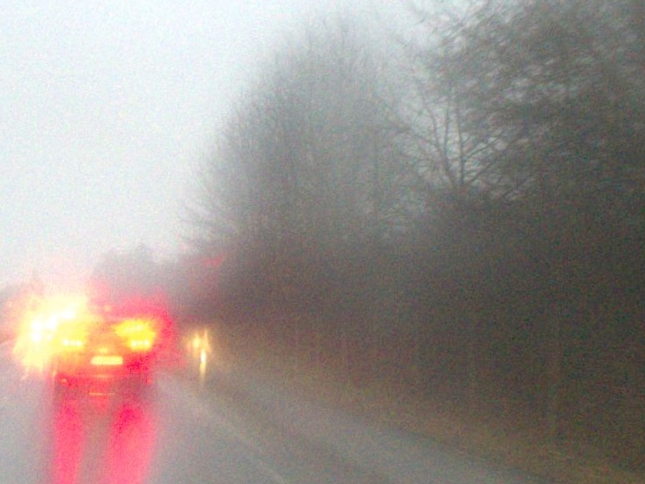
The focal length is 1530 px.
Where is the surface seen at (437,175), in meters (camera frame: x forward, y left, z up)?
(29.52, -2.14, 1.19)

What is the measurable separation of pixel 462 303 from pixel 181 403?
1056 cm

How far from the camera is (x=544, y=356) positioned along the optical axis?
91.6 ft

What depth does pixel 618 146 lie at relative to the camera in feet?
66.3

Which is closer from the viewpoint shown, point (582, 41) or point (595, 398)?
point (582, 41)

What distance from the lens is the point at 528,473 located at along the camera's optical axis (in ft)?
62.8

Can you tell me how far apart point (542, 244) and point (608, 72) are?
11.8 m

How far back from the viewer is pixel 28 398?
23.8 m

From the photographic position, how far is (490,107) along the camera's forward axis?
2146cm

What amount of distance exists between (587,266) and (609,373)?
133 inches

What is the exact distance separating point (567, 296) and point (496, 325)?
400cm

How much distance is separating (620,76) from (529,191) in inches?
76.1

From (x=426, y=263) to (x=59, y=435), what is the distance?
15.1 meters

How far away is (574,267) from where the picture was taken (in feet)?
81.5

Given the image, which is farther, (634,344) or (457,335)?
(457,335)

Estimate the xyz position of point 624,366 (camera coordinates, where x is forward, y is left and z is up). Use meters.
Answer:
(22.19, -4.20, -1.67)

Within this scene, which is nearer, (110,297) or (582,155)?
(582,155)

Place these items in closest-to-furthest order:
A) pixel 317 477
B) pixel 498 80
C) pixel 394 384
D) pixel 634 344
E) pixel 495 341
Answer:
pixel 317 477, pixel 498 80, pixel 634 344, pixel 495 341, pixel 394 384

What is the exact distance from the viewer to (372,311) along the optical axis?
1629 inches

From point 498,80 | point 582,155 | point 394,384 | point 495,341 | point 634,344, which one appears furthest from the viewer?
point 394,384

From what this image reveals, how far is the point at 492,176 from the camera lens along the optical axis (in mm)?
20472

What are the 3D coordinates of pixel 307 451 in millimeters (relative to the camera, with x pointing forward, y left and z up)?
(18768, 179, -2436)

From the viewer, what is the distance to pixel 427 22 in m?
29.7
